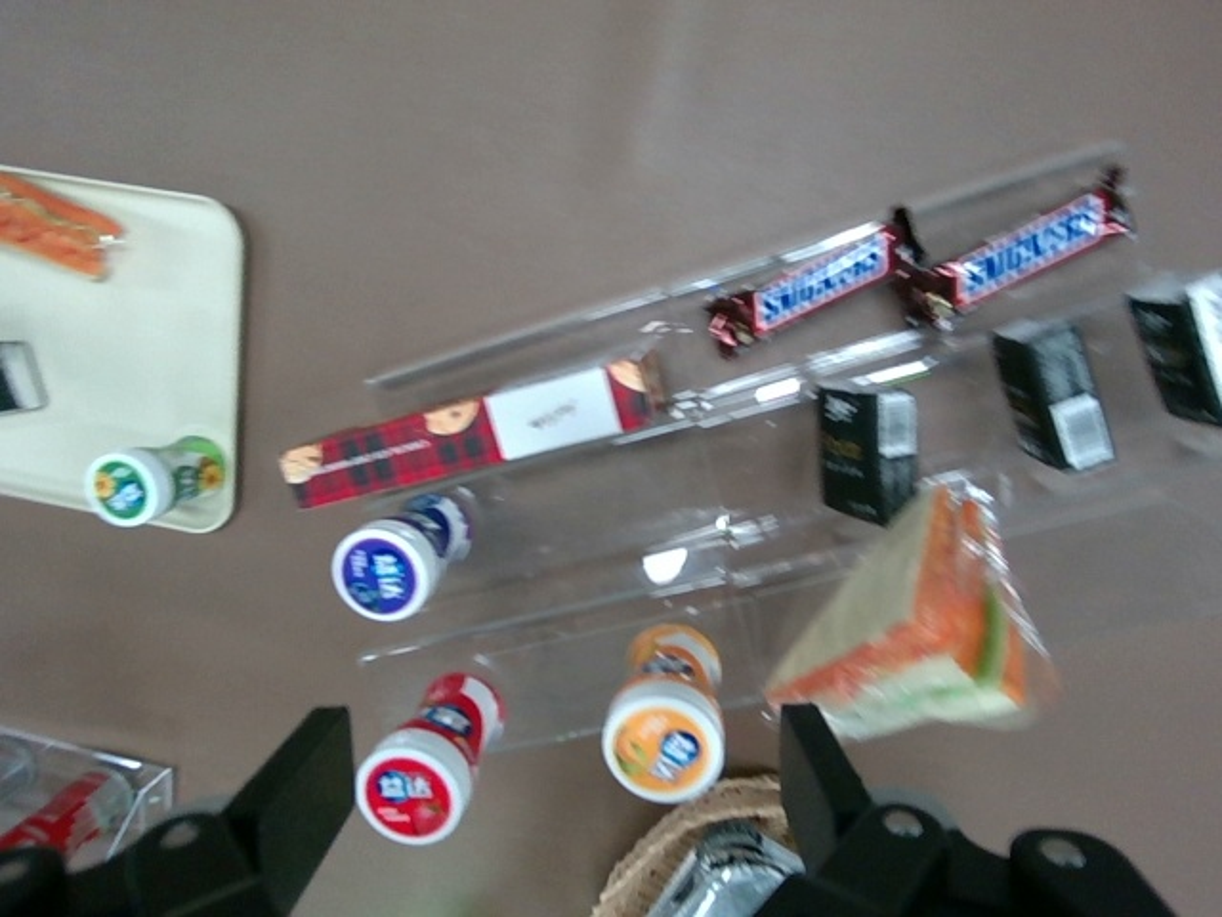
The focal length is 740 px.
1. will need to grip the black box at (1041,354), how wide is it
4.2 centimeters
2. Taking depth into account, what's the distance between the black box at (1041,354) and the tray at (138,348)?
63.6 centimeters
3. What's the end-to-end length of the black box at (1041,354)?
7.7 centimeters
